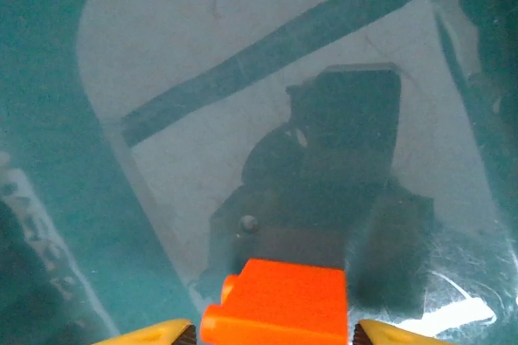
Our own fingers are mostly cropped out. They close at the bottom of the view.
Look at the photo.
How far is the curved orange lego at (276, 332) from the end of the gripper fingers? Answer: ~24 mm.
